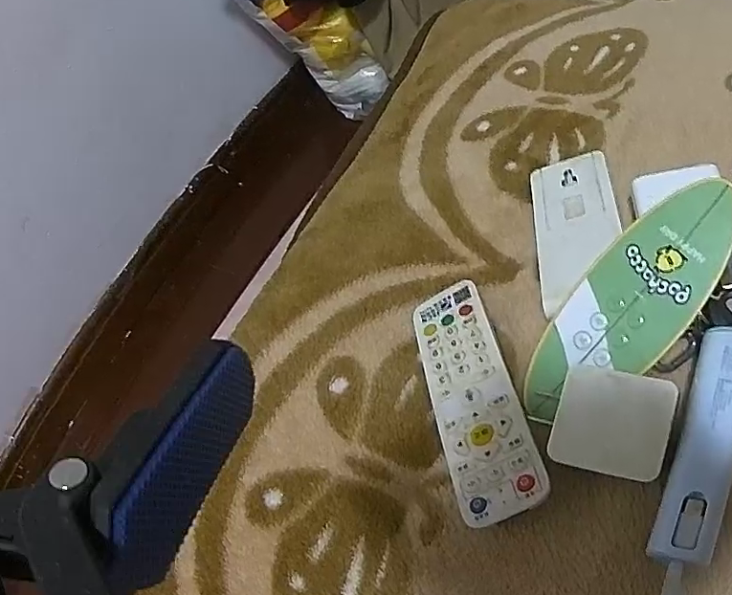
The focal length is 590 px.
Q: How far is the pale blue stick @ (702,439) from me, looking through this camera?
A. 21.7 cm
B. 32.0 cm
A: A. 21.7 cm
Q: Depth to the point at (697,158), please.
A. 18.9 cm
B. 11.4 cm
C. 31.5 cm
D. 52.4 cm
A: C. 31.5 cm
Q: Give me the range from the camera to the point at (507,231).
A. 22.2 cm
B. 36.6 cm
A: B. 36.6 cm
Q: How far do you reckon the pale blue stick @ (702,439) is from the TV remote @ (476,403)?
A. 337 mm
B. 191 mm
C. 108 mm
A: C. 108 mm
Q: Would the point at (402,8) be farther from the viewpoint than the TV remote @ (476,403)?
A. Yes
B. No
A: A. Yes
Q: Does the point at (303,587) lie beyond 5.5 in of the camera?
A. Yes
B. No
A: A. Yes
